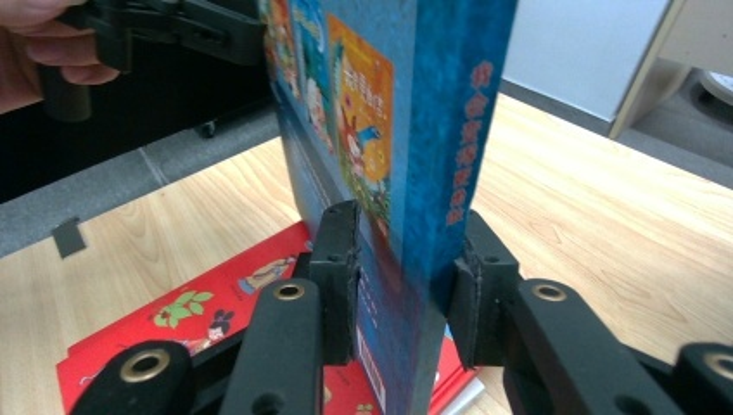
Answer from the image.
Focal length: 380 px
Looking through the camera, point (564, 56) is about 55.6 inches away.
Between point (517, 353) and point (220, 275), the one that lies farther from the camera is point (220, 275).
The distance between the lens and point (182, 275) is 12.5 inches.
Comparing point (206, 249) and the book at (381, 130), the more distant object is point (206, 249).
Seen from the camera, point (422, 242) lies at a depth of 3.0 inches.
